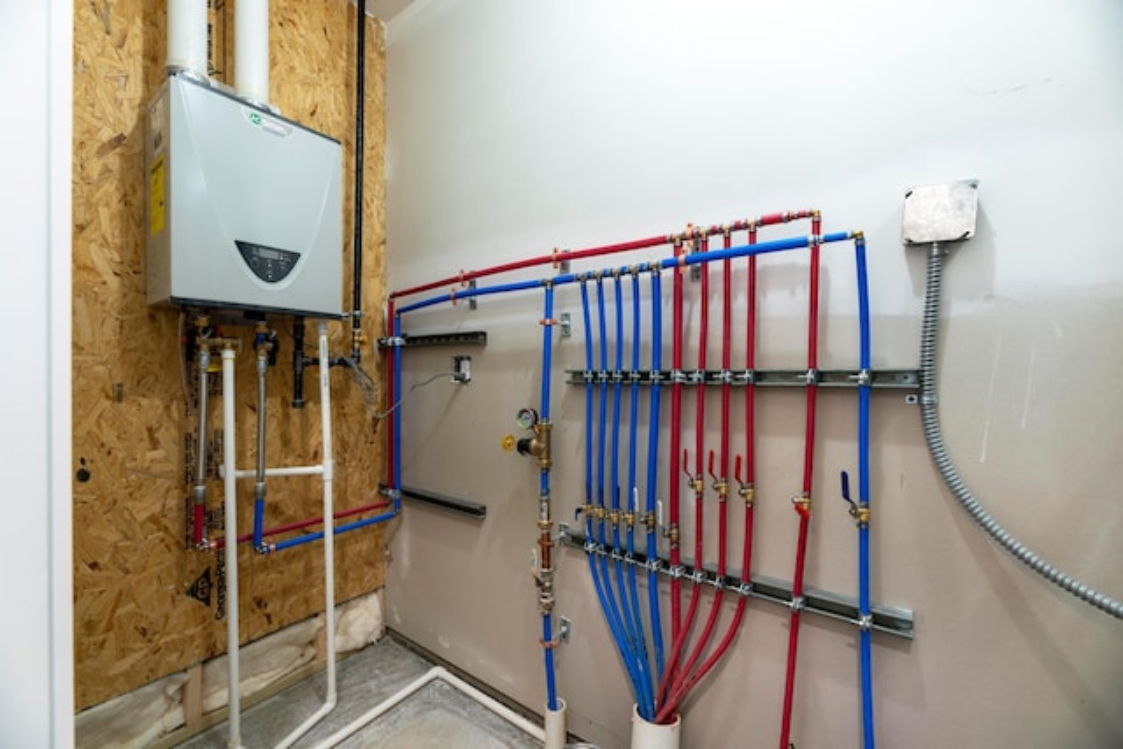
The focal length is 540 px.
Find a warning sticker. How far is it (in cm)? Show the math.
Pixel: (157, 197)
Endpoints: (155, 235), (158, 156)
Apparent span = sqrt((158 - 155)^2 + (235 - 156)^2) = 79 px
Actual span ≈ 21.7 cm
Depth = focal length * actual span / apparent span = 540 * 21.7 / 79 = 148.3 cm
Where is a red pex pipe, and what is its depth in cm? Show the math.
Pixel: (720, 488)
Endpoints: (671, 716), (730, 235)
Apparent span = sqrt((730 - 671)^2 + (716 - 235)^2) = 485 px
Actual span ≈ 122.8 cm
Depth = focal length * actual span / apparent span = 540 * 122.8 / 485 = 136.7 cm
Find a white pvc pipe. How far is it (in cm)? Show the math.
Pixel: (276, 472)
Endpoints: (220, 474), (321, 469)
Apparent span = sqrt((321 - 220)^2 + (474 - 469)^2) = 101 px
Actual span ≈ 32.7 cm
Depth = focal length * actual span / apparent span = 540 * 32.7 / 101 = 174.8 cm
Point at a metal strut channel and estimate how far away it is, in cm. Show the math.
Pixel: (760, 590)
Endpoints: (560, 537), (911, 625)
Apparent span = sqrt((911 - 560)^2 + (625 - 537)^2) = 362 px
Actual span ≈ 83.1 cm
Depth = focal length * actual span / apparent span = 540 * 83.1 / 362 = 124.0 cm
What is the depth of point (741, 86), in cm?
135.9
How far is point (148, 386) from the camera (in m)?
1.619
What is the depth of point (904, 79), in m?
1.177
